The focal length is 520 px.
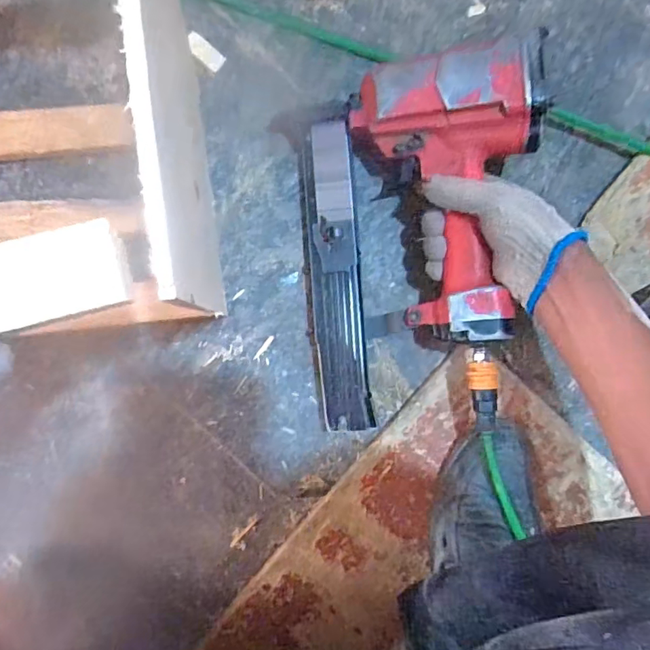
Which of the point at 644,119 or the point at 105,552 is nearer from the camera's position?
the point at 105,552

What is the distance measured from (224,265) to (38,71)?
0.851 feet

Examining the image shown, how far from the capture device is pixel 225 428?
504mm

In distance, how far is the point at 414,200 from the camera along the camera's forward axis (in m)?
0.510

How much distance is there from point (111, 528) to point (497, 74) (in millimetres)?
527

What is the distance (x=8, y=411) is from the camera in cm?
48.7

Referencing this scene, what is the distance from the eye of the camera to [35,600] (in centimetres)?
46.9

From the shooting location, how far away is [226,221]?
1.633 feet

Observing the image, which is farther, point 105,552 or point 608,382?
point 105,552

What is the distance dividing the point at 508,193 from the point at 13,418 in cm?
48.0

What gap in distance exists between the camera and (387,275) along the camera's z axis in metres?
0.512

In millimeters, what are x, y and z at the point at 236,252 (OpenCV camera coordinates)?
(-84, -70, 499)

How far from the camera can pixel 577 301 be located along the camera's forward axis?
0.391m

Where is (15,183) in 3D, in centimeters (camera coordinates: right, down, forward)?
(-29.1, -13.3, 49.2)

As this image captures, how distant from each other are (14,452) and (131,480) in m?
0.110

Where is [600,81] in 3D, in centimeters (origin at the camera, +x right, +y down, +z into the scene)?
(27.8, -24.6, 52.8)

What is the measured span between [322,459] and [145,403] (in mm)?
178

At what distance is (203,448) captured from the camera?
0.503 m

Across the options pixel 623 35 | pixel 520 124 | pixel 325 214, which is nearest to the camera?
pixel 520 124

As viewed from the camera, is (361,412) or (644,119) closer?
(361,412)

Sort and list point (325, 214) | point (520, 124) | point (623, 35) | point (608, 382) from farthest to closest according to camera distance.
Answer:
point (623, 35) > point (325, 214) > point (520, 124) > point (608, 382)

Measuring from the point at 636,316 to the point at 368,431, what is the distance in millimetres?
247

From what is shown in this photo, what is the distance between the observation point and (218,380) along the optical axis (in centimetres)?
50.3
